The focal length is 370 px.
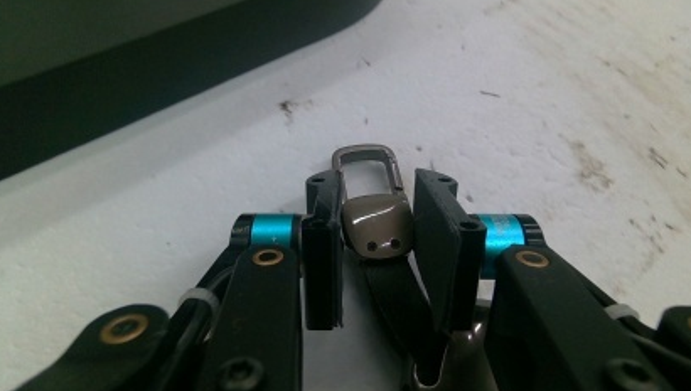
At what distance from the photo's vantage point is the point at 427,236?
0.089m

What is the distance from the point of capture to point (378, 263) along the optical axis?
0.096 metres

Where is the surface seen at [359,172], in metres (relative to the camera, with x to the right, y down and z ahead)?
(0.005, -0.007, 0.117)

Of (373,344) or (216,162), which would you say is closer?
(373,344)

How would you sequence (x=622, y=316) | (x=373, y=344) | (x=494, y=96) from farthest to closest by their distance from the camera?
1. (x=494, y=96)
2. (x=373, y=344)
3. (x=622, y=316)

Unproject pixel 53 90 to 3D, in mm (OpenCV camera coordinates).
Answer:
(-82, -30, 103)

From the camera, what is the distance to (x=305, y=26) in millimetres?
143

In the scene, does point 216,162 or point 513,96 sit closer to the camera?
point 216,162

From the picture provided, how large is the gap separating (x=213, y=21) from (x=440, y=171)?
0.091 metres

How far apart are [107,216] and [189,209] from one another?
0.024 m

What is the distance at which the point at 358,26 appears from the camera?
16.4 cm

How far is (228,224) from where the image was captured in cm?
11.4

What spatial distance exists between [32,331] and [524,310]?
0.118 m

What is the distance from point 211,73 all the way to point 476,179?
10.3cm

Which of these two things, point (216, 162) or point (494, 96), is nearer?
point (216, 162)

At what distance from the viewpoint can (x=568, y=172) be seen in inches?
5.36

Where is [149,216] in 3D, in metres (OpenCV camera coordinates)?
(-0.061, 0.007, 0.113)

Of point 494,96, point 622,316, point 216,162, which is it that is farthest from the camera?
point 494,96

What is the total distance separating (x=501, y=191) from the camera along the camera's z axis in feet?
0.424

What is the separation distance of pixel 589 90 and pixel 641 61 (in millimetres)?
39

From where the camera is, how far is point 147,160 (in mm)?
122

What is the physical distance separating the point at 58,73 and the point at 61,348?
0.074 metres

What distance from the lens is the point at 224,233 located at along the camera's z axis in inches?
4.43
